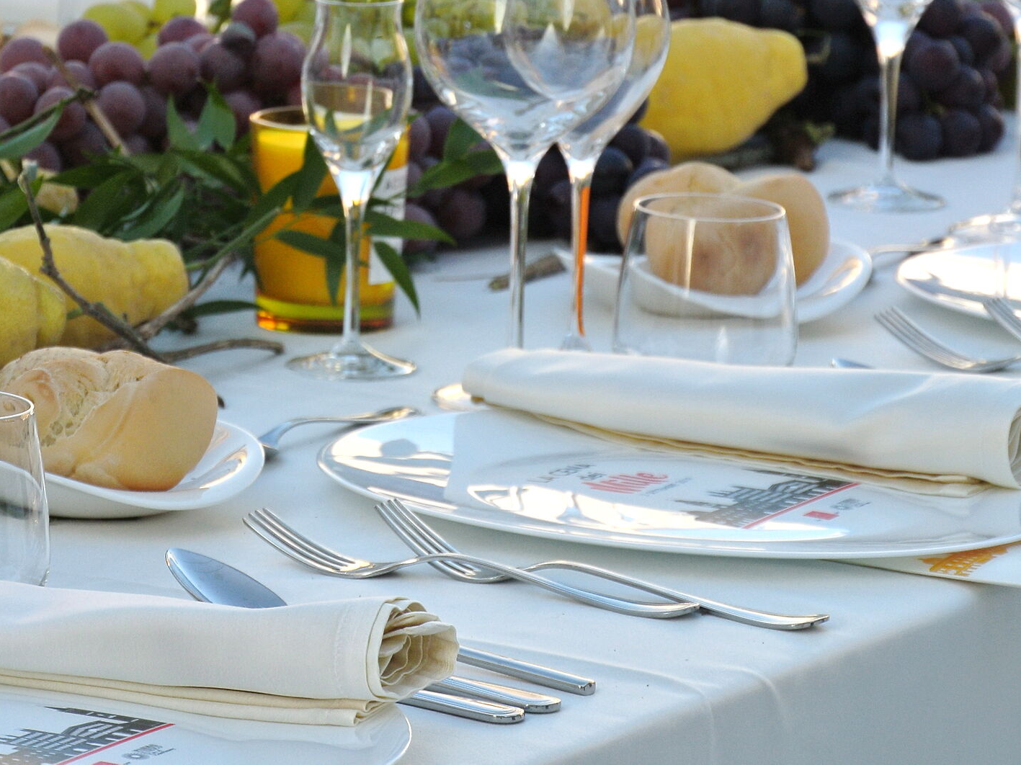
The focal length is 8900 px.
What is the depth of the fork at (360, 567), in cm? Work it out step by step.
Endpoints: (244, 521), (683, 616)
Physical size ≈ 18.5 cm
Size in the image = √((683 - 244)² + (616 - 521)²) = 449 px
Depth = focal length × physical size / size in the image = 8900 × 18.5 / 449 = 366.7 cm
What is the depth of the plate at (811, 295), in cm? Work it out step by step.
Endpoints: (563, 267), (872, 262)
Physical size ≈ 14.8 cm
Size in the image = √((872 - 563)² + (267 - 262)²) = 309 px
Depth = focal length × physical size / size in the image = 8900 × 14.8 / 309 = 426.3 cm
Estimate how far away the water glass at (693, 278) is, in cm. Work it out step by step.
Endpoints: (618, 283), (795, 283)
Physical size ≈ 8.2 cm
Size in the image = 795 - 618 = 177 px
Depth = focal length × physical size / size in the image = 8900 × 8.2 / 177 = 412.3 cm
